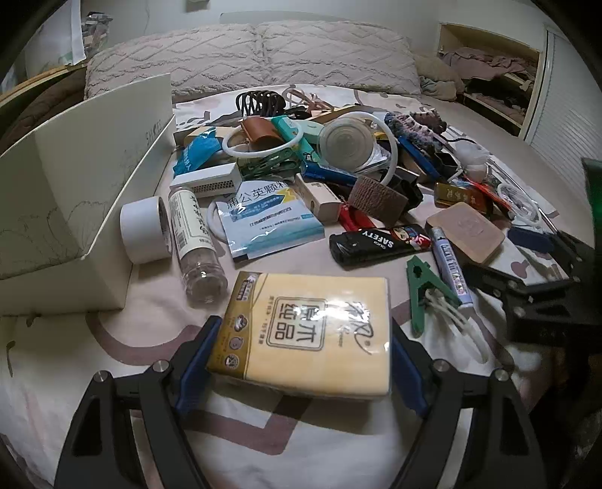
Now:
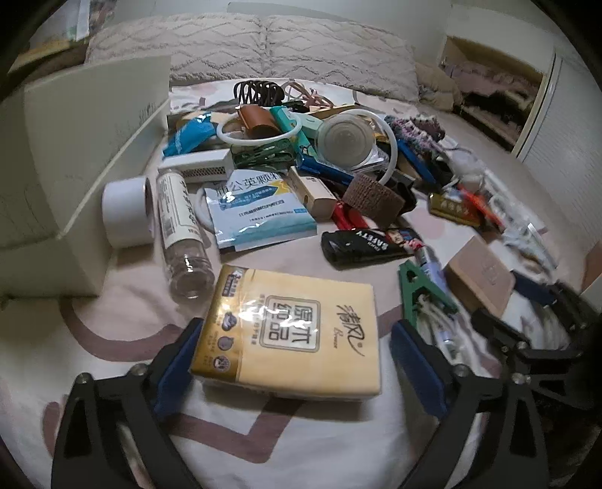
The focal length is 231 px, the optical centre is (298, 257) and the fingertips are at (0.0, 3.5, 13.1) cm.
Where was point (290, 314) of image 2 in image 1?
[296, 314]
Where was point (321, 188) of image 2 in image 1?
[326, 193]
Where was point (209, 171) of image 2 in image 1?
[218, 185]
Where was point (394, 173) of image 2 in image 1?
[396, 171]
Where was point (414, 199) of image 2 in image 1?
[419, 195]
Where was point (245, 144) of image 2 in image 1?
[250, 157]
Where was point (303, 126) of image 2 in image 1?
[305, 133]
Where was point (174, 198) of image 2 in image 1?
[184, 213]
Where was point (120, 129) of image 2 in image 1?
[130, 152]
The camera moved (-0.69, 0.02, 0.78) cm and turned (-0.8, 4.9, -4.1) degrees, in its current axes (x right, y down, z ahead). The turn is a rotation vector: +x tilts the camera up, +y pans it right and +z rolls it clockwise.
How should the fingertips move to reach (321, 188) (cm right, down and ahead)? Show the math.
In image 1: (326, 193)
Lens distortion: small
Corrected for the turn = (326, 193) rotated by (0.8, -4.9, 4.1) degrees = (311, 191)
Shift in x = 311 - 321 = -10 px
Pixels from centre = 311 - 298 = 13 px
Depth = (focal length · move right - pixels from centre · move ahead) / shift = (231 · (-0.69) - 13 · 0.78) / (-10) = (-159.39 - 10.14) / (-10) = -169.53 / (-10) = 17.0 cm
Right of the camera ≈ 1.7 cm
Down from the camera ≈ -5.2 cm
From the fingertips = (right, down, depth) - fingertips = (1.7, -5.2, 17.0) - (0.0, 3.5, 13.1) = (1.7, -8.7, 3.9) cm
If I closed now, would that point be between the fingertips? no
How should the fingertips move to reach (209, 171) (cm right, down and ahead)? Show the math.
In image 1: (218, 185)
Lens distortion: too large to triangulate
Estimated depth ≈ 16.1 cm
Right of the camera ≈ -6.9 cm
Down from the camera ≈ -6.7 cm
From the fingertips = (right, down, depth) - fingertips = (-6.9, -6.7, 16.1) - (0.0, 3.5, 13.1) = (-6.9, -10.2, 3.0) cm
If I closed now, would that point be between the fingertips? no
